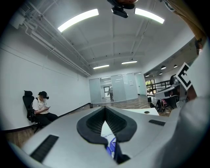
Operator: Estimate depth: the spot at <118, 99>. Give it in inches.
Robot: 160.6 in
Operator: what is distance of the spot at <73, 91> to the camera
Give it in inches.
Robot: 108.6 in
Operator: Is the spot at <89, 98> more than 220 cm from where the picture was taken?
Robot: Yes
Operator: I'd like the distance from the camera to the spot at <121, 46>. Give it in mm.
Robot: 2846 mm
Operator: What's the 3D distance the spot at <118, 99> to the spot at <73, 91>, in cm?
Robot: 356.3 cm
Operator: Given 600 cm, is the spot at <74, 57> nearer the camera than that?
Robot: Yes
